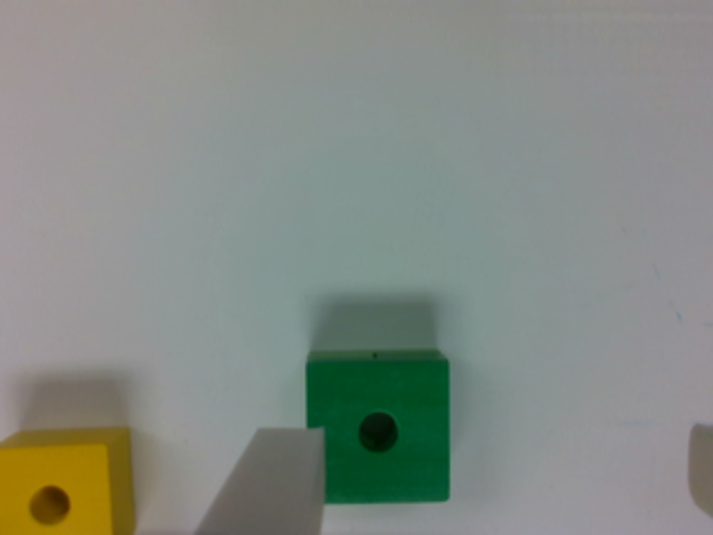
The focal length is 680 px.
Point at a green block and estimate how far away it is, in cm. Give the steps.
Position in the image: (379, 429)
Endpoints: (378, 353), (378, 502)
Size in the image = 502 - 353 = 149 px
True size: about 5.8 cm
Distance from the camera = focal length * true size / size in the image = 680 * 5.8 / 149 = 26.5 cm
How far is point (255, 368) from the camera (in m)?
0.295
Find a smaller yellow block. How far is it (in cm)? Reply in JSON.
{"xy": [63, 487], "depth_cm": 27.2}
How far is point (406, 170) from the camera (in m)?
0.293
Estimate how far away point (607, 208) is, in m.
0.297
